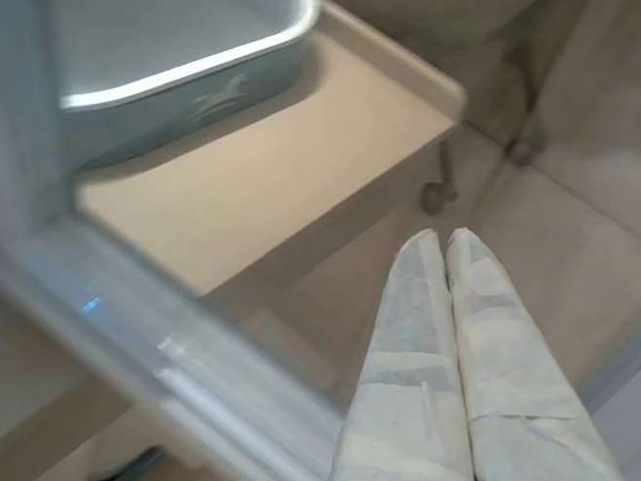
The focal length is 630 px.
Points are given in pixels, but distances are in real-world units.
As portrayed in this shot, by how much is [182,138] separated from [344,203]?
0.15m

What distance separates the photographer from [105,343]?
352 mm

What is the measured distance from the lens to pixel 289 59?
2.071 ft

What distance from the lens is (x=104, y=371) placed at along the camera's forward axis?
1.190 feet

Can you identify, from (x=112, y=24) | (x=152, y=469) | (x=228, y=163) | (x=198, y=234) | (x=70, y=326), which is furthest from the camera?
(x=152, y=469)

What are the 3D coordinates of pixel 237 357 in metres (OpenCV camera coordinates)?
(-0.044, 0.062, 0.340)

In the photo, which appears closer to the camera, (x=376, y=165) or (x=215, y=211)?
(x=215, y=211)

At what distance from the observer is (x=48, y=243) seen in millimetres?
368

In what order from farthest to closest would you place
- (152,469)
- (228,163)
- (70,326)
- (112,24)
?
1. (152,469)
2. (112,24)
3. (228,163)
4. (70,326)

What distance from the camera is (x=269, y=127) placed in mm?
602

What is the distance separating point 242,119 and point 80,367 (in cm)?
28.5

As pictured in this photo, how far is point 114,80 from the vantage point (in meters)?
0.59

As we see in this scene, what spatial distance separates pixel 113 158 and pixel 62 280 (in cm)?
18.8

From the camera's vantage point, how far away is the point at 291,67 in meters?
0.64

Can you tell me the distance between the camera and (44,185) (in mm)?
352

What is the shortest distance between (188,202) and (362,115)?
213mm

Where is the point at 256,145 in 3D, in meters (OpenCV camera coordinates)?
(-0.055, -0.083, 0.581)

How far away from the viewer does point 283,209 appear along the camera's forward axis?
0.53 meters

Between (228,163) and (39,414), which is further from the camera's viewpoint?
(228,163)

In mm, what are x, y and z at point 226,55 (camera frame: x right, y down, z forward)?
(-80, -160, 577)

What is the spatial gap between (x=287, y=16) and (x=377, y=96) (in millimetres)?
119

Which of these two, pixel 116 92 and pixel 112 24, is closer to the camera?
pixel 116 92

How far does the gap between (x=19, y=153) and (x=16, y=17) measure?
6.9 centimetres
